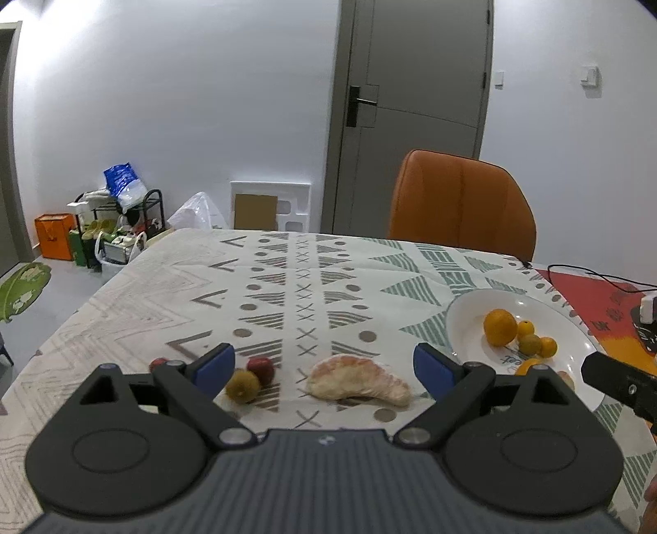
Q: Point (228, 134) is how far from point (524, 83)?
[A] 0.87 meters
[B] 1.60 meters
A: [B] 1.60 meters
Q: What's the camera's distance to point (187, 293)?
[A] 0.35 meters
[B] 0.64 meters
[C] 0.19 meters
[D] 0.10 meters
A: [A] 0.35 meters
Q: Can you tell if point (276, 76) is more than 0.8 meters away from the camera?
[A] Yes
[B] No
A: [A] Yes
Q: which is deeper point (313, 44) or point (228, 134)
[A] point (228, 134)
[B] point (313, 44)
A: [A] point (228, 134)
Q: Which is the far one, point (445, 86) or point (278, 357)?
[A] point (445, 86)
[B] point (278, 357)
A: [A] point (445, 86)
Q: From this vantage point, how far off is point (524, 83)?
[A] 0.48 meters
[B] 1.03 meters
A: [B] 1.03 meters
